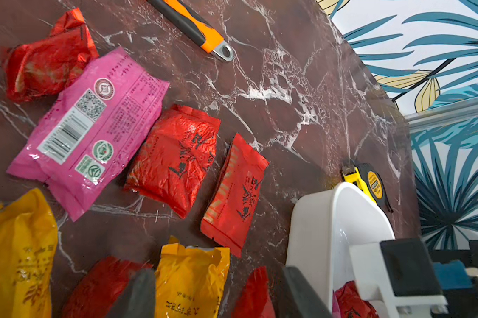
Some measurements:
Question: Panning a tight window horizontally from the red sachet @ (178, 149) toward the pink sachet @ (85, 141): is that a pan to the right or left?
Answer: left

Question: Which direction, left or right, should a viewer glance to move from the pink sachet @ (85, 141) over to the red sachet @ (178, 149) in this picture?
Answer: right

